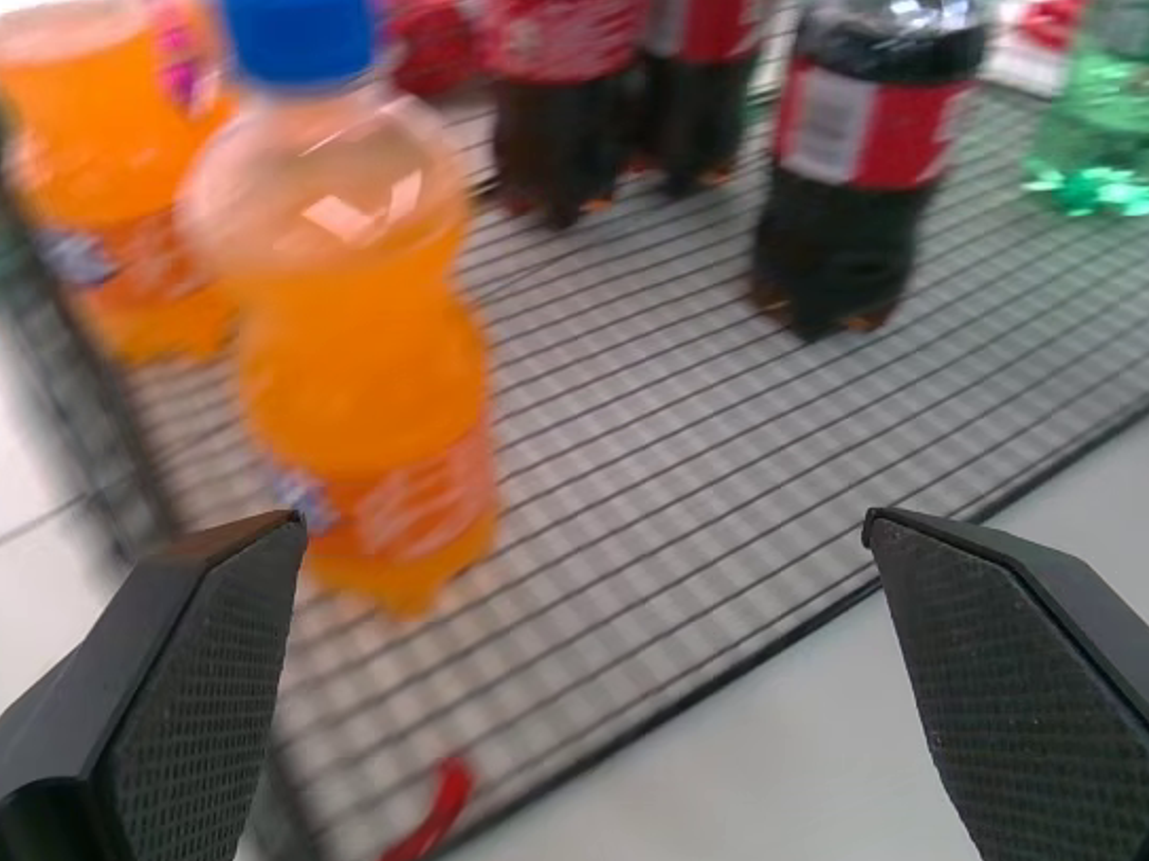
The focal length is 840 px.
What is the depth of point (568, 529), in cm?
26.0
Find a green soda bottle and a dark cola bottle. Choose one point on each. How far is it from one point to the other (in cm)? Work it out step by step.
Green soda bottle: pixel (1109, 151), depth ≈ 33.8 cm
Dark cola bottle: pixel (563, 3), depth ≈ 30.0 cm
Offset across the image ≈ 23.1 cm
Depth offset = 33.8 − 30.0 = 3.8 cm
Total distance = √(offset across the image² + depth offset²) = √(23.1² + 3.8²) = 23.4 cm
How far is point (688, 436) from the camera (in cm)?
28.5
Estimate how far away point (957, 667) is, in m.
0.083
